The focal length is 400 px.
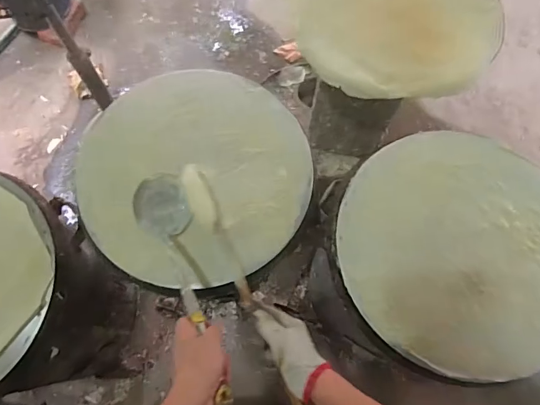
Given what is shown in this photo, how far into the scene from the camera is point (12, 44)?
170.6 cm

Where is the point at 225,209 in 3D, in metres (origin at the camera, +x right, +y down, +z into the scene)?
(-0.073, 0.011, 0.637)

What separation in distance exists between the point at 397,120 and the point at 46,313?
56.04 inches

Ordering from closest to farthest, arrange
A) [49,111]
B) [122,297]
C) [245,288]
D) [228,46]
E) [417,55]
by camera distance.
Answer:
1. [245,288]
2. [417,55]
3. [122,297]
4. [49,111]
5. [228,46]

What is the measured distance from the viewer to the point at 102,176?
25.26 inches

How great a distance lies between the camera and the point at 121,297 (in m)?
0.976

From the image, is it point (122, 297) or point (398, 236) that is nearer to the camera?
point (398, 236)

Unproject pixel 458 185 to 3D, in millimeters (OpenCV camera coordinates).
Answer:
(307, -28, 682)

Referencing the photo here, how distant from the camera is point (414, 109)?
64.29 inches

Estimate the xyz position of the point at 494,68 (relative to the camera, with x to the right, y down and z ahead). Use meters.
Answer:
(1.022, -0.614, 1.923)

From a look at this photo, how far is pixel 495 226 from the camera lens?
2.148 ft

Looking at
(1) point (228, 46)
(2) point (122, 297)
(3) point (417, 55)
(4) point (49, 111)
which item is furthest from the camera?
(1) point (228, 46)

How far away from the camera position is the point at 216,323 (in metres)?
1.368

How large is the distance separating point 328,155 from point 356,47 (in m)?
0.399

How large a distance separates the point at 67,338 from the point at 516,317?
28.45 inches

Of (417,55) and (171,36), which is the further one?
(171,36)

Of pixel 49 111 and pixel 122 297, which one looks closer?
pixel 122 297

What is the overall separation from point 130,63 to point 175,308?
1.066 meters

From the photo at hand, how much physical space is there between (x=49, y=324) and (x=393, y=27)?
0.788 meters

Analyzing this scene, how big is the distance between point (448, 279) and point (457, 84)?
350 mm

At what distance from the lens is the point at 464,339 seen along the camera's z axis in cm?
61.3

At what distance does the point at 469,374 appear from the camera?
1.941 feet

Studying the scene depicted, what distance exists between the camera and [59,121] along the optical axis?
1618 mm
